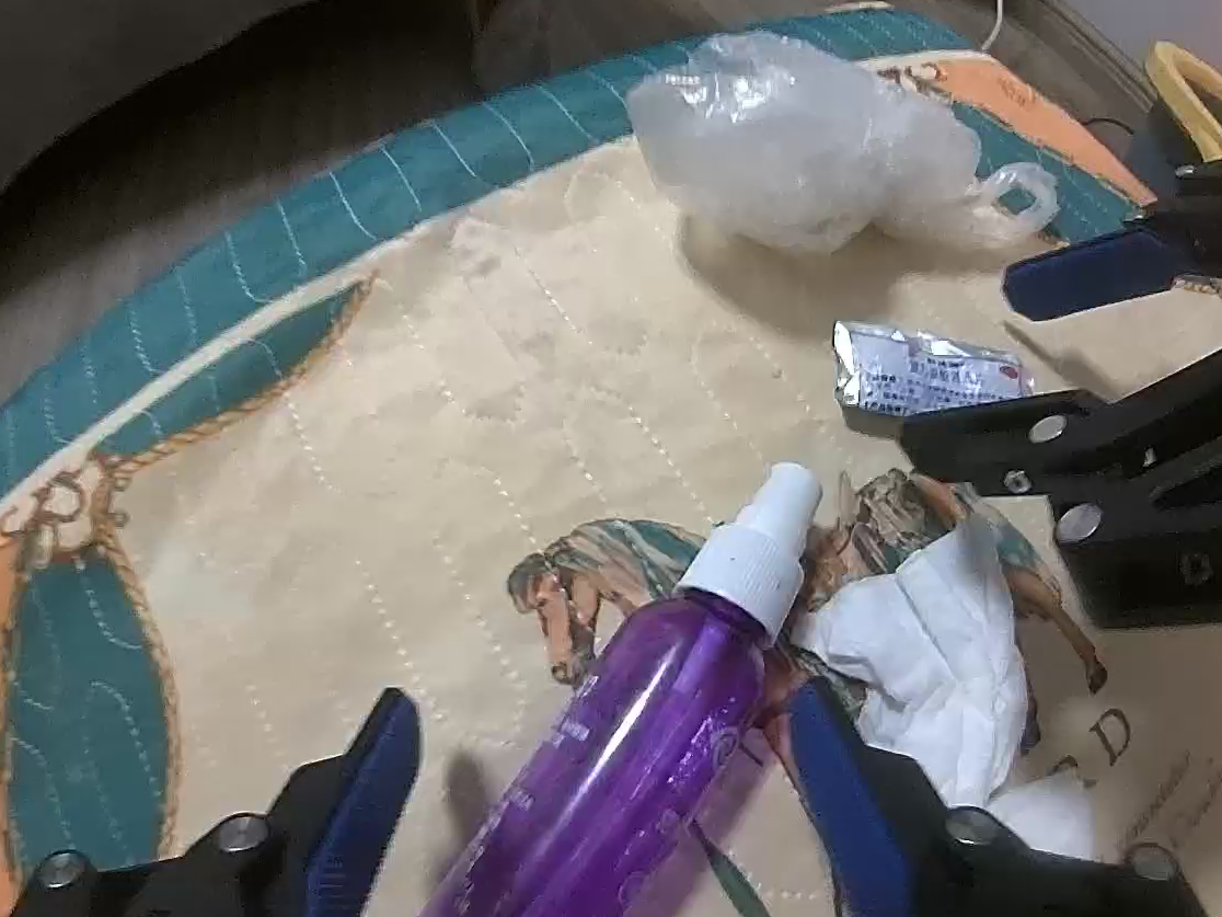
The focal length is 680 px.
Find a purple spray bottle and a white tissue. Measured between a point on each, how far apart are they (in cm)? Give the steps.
Purple spray bottle: at (553, 868), depth ≈ 10.3 cm
White tissue: at (931, 645), depth ≈ 13.4 cm
Offset across the image ≈ 8.6 cm
Depth offset = 13.4 - 10.3 = 3.1 cm
Total distance = √(offset across the image² + depth offset²) = √(8.6² + 3.1²) = 9.1 cm
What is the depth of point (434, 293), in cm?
17.1
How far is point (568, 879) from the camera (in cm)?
10.2
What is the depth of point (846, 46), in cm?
20.7
